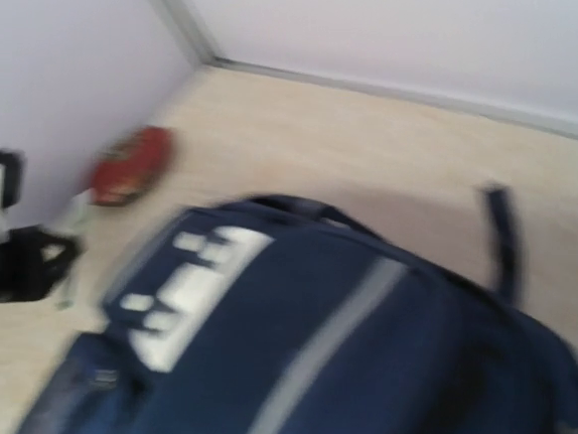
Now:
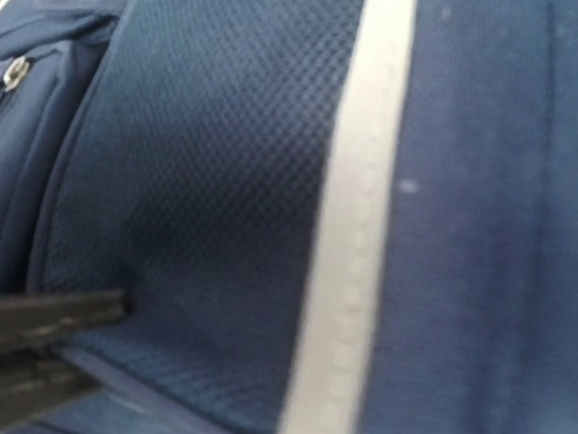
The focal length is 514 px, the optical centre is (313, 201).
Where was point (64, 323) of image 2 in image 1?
out of view
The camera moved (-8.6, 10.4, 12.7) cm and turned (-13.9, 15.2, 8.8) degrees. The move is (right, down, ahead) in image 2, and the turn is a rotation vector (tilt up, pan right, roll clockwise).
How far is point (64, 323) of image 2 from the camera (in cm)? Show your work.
In image 1: out of view, so can't triangulate
Estimated depth ≈ 9.1 cm
